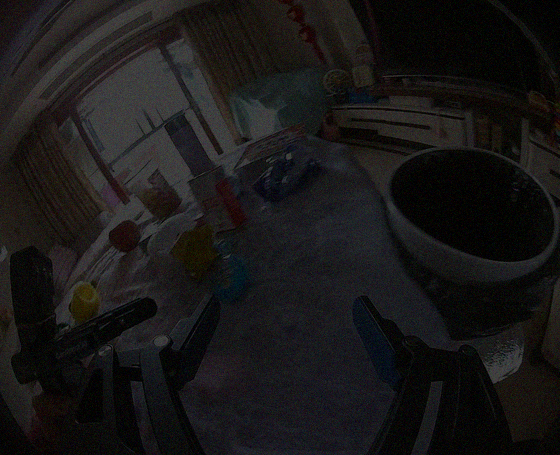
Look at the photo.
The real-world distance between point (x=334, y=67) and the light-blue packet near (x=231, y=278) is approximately 79.5 inches.
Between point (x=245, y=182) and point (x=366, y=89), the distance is 53.6 inches.
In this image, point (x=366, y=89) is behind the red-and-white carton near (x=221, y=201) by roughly 34.8 inches.
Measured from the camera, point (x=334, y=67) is 55.2 inches away.
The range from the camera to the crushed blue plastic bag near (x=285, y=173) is 11.1 inches.
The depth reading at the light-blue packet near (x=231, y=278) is 7.7 inches.
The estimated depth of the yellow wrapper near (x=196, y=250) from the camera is 9.1 inches.
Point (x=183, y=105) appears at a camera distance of 105.9 inches.
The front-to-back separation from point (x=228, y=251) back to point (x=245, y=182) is 6.0 inches.
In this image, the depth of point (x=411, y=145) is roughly 44.2 inches.
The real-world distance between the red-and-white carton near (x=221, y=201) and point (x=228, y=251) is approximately 2.5 inches.
